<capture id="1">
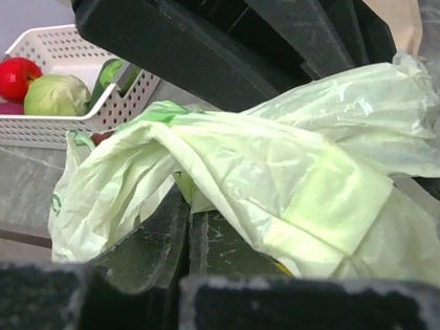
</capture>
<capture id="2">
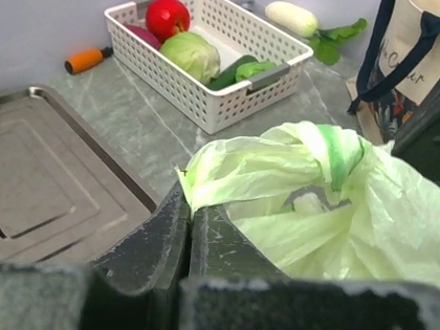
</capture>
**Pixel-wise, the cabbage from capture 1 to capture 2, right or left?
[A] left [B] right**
B

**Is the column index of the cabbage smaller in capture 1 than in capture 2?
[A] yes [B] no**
A

